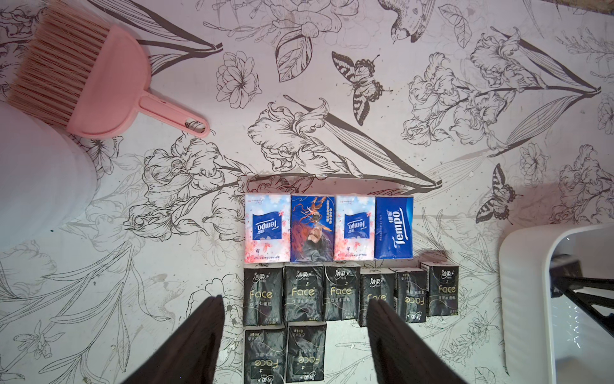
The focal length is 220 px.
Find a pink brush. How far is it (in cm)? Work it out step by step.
Position in the image: (80, 85)
Edges: (97, 138), (139, 44)
Size in the image = √((139 − 97)² + (138 − 44)²) = 103 px
True size ≈ 10.9 cm
Depth = focal length × true size / size in the image = 220 × 10.9 / 103 = 23.3 cm
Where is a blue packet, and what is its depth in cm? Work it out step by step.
Position in the image: (393, 208)
Edges: (393, 258), (394, 197)
Size in the image = √((394 − 393)² + (258 − 197)²) = 61 px
True size ≈ 7.1 cm
Depth = focal length × true size / size in the image = 220 × 7.1 / 61 = 25.6 cm
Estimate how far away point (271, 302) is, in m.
0.25
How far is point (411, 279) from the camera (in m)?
0.28
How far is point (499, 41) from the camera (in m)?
0.32
